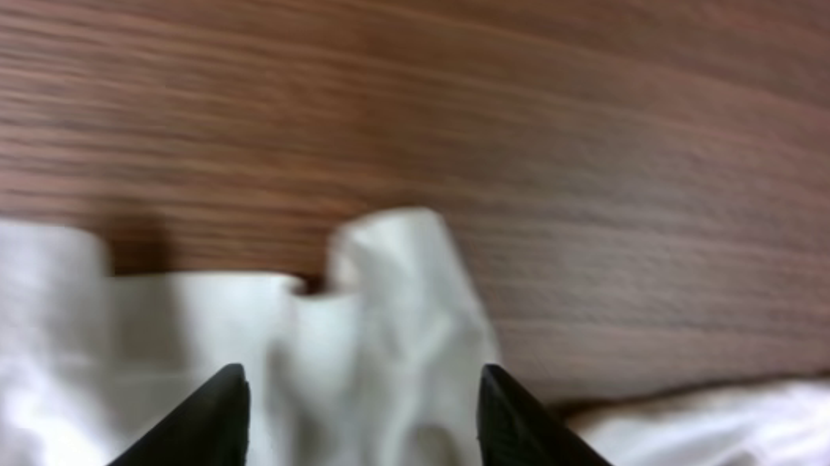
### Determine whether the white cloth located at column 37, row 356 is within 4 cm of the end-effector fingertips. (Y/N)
N

